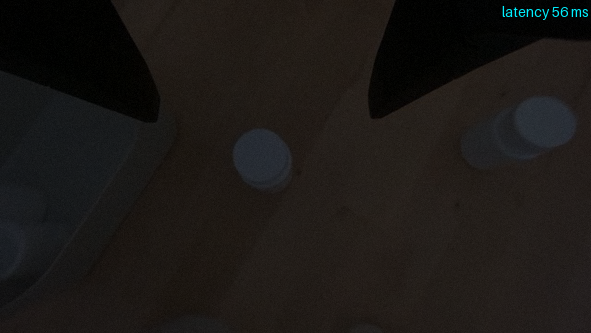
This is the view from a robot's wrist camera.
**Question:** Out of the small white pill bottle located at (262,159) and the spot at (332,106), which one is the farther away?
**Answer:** spot at (332,106)

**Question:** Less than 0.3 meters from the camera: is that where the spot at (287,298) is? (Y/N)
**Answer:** Y

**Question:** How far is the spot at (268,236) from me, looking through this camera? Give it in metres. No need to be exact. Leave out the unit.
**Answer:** 0.25

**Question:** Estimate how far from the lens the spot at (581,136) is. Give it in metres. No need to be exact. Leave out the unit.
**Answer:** 0.26

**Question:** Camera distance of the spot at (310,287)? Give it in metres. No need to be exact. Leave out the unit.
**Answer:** 0.25

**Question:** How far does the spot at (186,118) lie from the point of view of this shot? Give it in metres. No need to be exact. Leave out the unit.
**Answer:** 0.27

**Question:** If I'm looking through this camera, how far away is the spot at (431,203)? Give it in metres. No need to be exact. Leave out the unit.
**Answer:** 0.25

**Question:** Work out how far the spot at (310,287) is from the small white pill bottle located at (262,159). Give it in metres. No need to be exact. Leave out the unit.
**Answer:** 0.12

